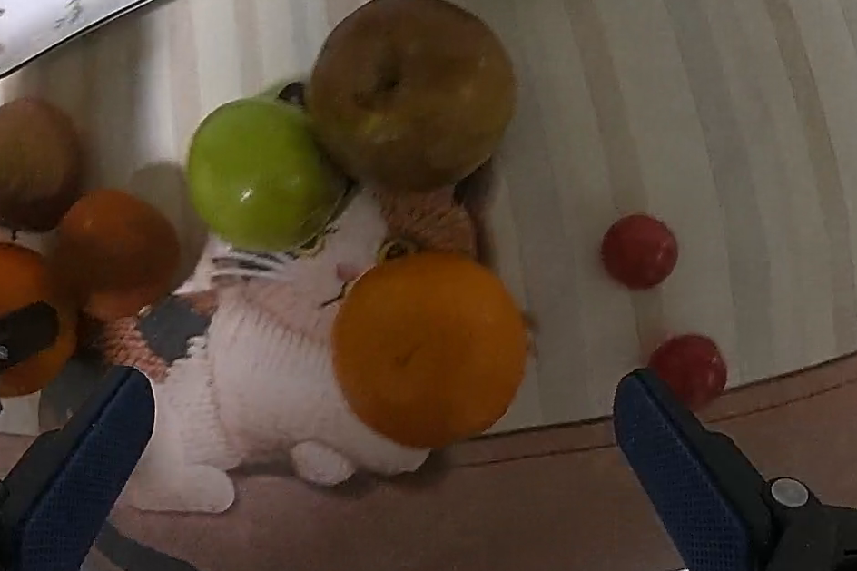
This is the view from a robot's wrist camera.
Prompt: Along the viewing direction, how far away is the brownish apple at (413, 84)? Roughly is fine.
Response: 0.16 m

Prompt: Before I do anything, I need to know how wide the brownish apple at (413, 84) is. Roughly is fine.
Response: 0.06 m

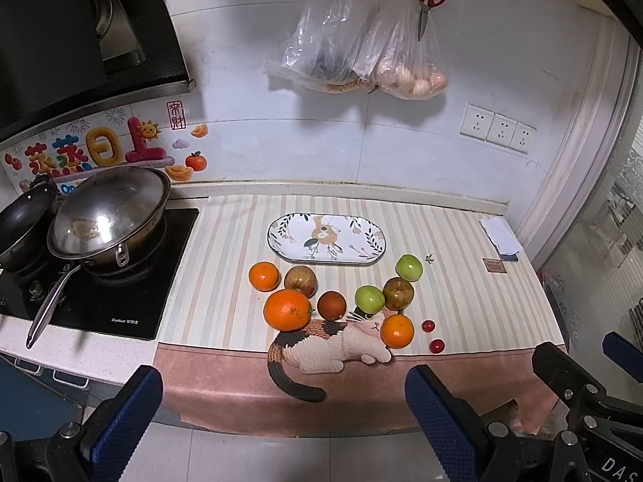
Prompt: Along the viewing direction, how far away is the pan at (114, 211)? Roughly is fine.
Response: 0.52 m

